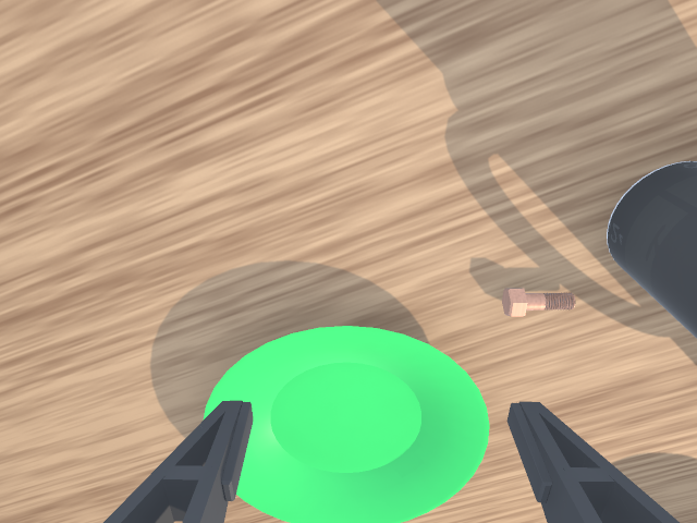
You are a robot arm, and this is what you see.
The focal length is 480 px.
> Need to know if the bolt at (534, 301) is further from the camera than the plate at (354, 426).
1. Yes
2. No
2.
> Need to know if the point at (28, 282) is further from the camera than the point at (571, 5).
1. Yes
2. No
1.
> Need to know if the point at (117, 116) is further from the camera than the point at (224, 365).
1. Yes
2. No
2.
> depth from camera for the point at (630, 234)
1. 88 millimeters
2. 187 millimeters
2.
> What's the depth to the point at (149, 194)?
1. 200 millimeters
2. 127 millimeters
1.
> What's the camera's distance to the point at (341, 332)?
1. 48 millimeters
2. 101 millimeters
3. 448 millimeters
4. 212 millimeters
4.
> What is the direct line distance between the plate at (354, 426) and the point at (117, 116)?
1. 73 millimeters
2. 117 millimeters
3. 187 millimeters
3.
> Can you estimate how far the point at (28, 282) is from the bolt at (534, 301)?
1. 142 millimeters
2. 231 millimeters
2.
